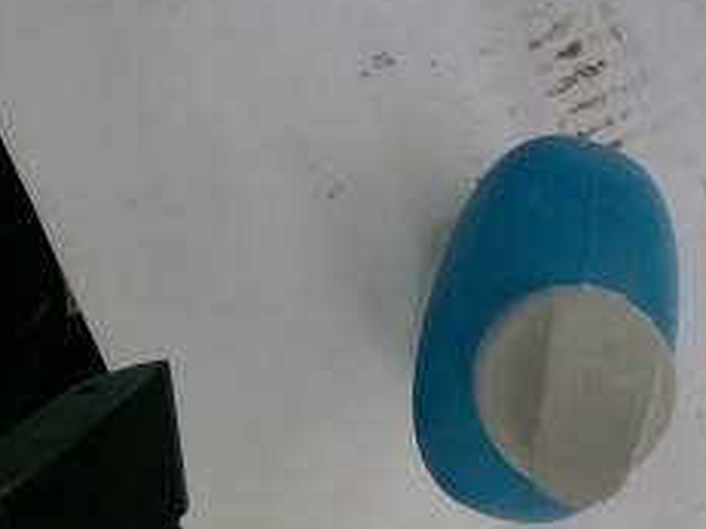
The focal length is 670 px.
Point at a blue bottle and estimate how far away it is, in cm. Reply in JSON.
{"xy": [545, 392], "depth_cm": 9.7}
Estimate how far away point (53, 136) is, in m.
0.28
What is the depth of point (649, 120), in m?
0.28
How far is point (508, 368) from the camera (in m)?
0.10
